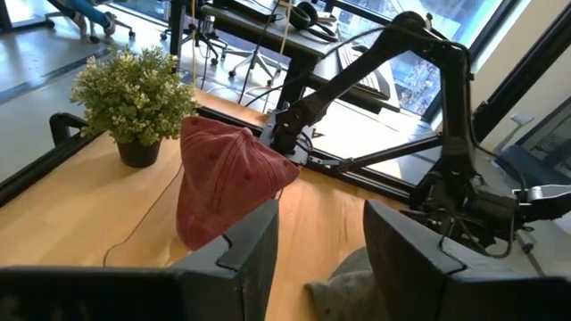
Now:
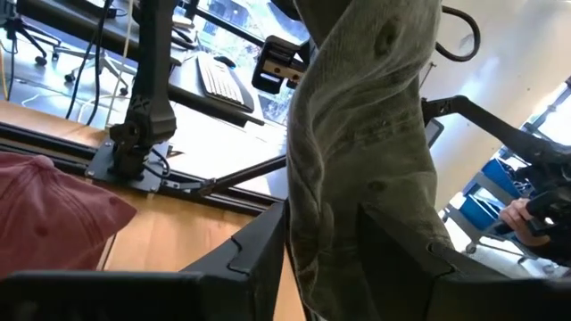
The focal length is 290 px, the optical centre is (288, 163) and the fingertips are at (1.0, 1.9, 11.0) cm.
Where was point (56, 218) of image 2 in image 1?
[254, 170]
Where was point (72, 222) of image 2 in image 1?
[263, 174]
